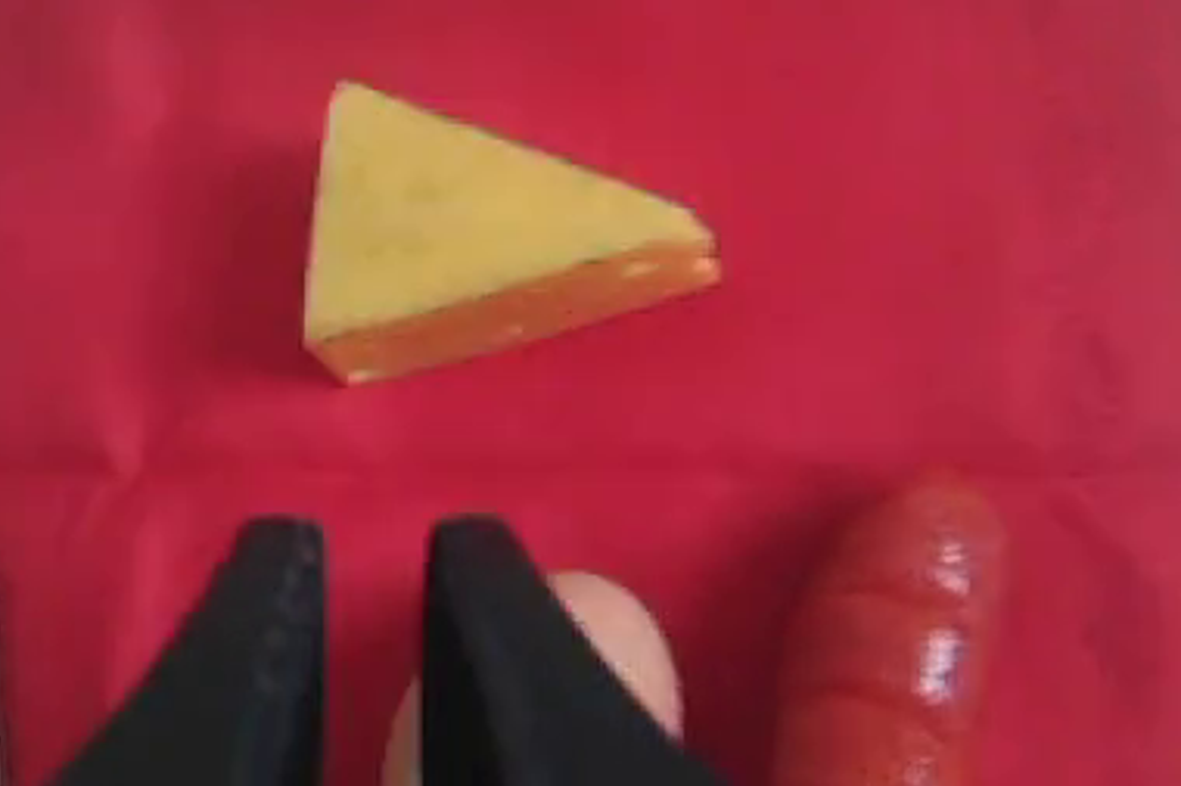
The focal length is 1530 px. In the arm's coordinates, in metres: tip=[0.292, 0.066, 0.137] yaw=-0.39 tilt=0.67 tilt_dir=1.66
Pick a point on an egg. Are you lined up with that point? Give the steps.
Egg: pixel (641, 641)
Going straight down, the gripper lands at: (665, 600)
Gap right in the picture ≈ 0.000 m
Gap up in the picture ≈ -0.005 m
Picture right, in the arm's axes = (cos(yaw), sin(yaw)) = (cos(-0.39), sin(-0.39)) = (0.925, -0.380)
Picture up, in the arm's axes = (-sin(yaw), cos(yaw)) = (0.380, 0.925)
Move = gap right × picture right + gap up × picture up = 0.000 × (0.925, -0.380) + (-0.005) × (0.380, 0.925) = (-0.002, -0.005) m
New position = tip + move = (0.292, 0.066) + (-0.002, -0.005) = (0.290, 0.061) m
Distance to move = √((-0.002)² + (-0.005)²) = 0.005 m
Lined up (within 0.02 m)? 0.005 < 0.02, so yes
